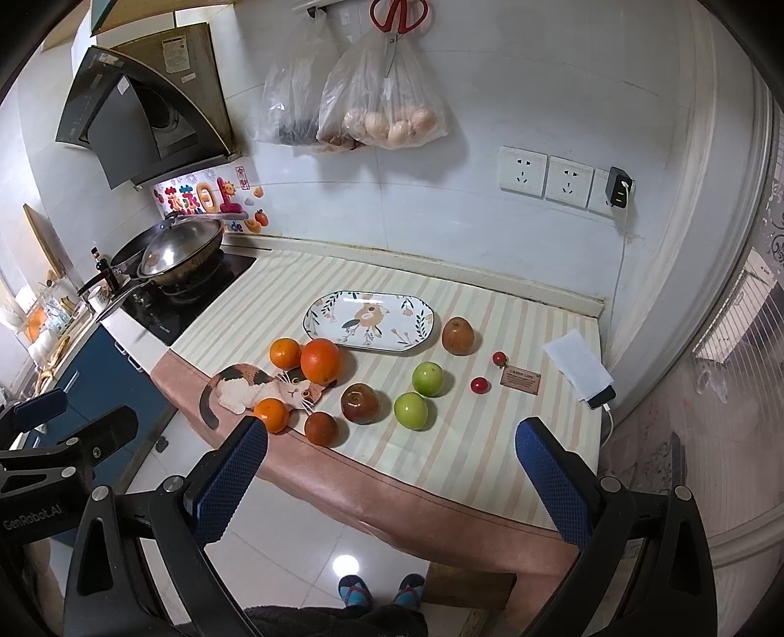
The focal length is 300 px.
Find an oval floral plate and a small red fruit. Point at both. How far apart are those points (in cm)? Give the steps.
Oval floral plate: at (347, 317), depth ≈ 66.6 cm
Small red fruit: at (480, 385), depth ≈ 50.5 cm
Difference across the image ≈ 28.1 cm
Depth difference = 66.6 − 50.5 = 16.1 cm
Distance = √(difference across the image² + depth difference²) = √(28.1² + 16.1²) = 32.4 cm
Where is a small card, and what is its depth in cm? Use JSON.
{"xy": [521, 379], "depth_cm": 52.4}
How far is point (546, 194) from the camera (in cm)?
48.2
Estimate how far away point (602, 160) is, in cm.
37.8
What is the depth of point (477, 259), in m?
0.67
